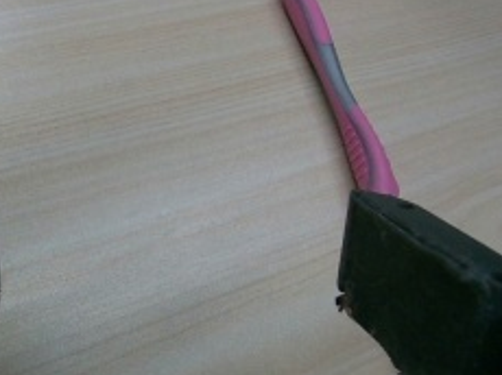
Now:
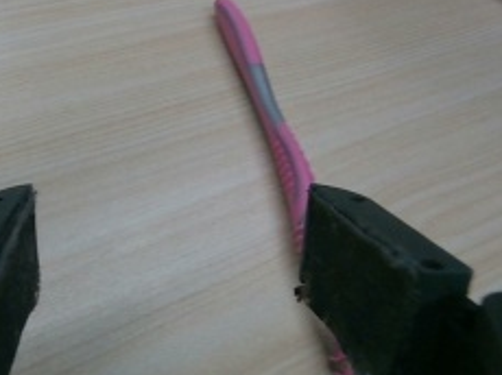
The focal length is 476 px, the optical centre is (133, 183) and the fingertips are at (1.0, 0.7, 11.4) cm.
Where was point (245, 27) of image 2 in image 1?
[314, 4]
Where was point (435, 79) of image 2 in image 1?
out of view
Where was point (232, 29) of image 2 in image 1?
[299, 6]
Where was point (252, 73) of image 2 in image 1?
[320, 53]
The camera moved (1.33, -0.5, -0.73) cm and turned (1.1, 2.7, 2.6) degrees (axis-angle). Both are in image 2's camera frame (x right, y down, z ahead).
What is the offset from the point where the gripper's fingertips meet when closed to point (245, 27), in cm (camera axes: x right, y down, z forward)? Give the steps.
Match in image 1: (314, 4)
Lens distortion: small
Without the rotation = (314, 4) rotated by (-1.1, -2.7, -2.6) degrees = (280, 10)
Disparity in x = 280 - 245 = 35 px
Pixels from centre = 280 - 133 = 147 px
Depth = (focal length × move right - pixels from centre × move ahead) / disparity = (476 × 1.33 - 147 × (-0.73)) / 35 = (633.08 - (-107.31)) / 35 = 740.39 / 35 = 21.2 cm
Right of the camera = (x - centre x) × depth / focal length = (245 - 133) × 21.2 / 476 = 5.0 cm
Down from the camera = (y - centre y) × depth / focal length = (27 - 183) × 21.2 / 476 = -6.9 cm
From the fingertips = (right, down, depth) - fingertips = (5.0, -6.9, 21.2) - (1.0, 0.7, 11.4) = (4.0, -7.6, 9.8) cm
Is that point where the fingertips would close? no
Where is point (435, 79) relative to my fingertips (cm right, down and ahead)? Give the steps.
Match in image 1: out of view, so can't triangulate
Depth ≈ 23.1 cm
Right of the camera ≈ 14.8 cm
Down from the camera ≈ -5.1 cm
From the fingertips = (right, down, depth) - fingertips = (14.8, -5.1, 23.1) - (1.0, 0.7, 11.4) = (13.8, -5.8, 11.7) cm
Is that point where the fingertips would close? no
